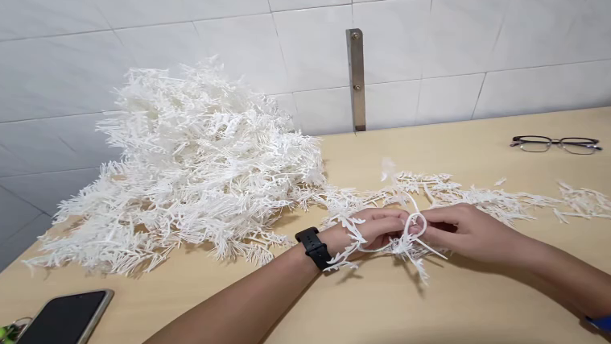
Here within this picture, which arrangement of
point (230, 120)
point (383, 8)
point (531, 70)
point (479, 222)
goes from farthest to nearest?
point (531, 70) > point (383, 8) > point (230, 120) > point (479, 222)

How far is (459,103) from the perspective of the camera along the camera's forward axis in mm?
596

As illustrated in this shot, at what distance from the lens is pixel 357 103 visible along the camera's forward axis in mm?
597

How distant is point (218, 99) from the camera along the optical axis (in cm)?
36.2

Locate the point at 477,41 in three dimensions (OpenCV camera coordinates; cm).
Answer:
(36.1, -36.5, 47.5)

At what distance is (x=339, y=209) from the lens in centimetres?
39.2

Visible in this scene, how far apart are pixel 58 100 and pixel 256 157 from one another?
577 mm

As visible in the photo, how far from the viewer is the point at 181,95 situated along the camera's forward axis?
0.355 meters

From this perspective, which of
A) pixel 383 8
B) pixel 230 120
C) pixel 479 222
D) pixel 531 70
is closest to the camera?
pixel 479 222

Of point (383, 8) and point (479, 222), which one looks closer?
point (479, 222)

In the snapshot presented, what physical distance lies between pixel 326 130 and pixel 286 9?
0.350 metres

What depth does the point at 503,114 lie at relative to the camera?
2.040ft

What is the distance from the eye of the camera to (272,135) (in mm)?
398

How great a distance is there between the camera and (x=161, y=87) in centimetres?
40.1

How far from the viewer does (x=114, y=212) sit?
41.4 cm

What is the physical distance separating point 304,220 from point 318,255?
0.121m

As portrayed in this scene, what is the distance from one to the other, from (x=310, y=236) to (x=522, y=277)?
23.3 centimetres

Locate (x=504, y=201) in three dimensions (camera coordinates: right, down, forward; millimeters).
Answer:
(312, 62, 380)

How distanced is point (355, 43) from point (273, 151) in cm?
34.8

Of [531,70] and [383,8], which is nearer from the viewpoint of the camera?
[383,8]

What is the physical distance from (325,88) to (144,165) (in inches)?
16.31

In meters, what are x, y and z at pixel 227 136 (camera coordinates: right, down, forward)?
(-0.103, -0.065, 0.347)
